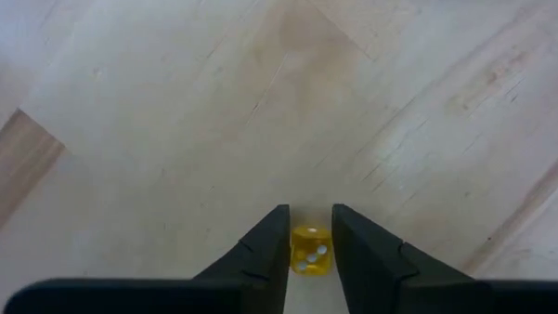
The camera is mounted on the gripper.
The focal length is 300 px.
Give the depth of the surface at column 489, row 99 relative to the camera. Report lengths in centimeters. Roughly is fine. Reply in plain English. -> In camera coordinates, the surface at column 489, row 99 has a depth of 10 centimetres.
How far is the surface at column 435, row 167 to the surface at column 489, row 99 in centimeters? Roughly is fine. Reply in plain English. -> From the surface at column 435, row 167 to the surface at column 489, row 99 it is 3 centimetres.
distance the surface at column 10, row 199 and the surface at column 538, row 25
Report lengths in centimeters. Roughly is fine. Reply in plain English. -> Measured point to point, the surface at column 10, row 199 and the surface at column 538, row 25 are 19 centimetres apart.
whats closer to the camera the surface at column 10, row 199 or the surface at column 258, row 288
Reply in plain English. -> Comparing the surface at column 10, row 199 with the surface at column 258, row 288, the nearer to the camera is the surface at column 258, row 288.
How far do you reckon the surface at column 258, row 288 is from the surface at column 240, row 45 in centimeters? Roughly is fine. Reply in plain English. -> The distance separating the surface at column 258, row 288 and the surface at column 240, row 45 is roughly 8 centimetres.
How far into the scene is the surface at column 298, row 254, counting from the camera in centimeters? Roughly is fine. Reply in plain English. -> From where the picture was taken, the surface at column 298, row 254 is about 10 centimetres away.
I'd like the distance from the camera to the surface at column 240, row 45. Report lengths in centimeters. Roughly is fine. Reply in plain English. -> The estimated depth of the surface at column 240, row 45 from the camera is 10 centimetres.
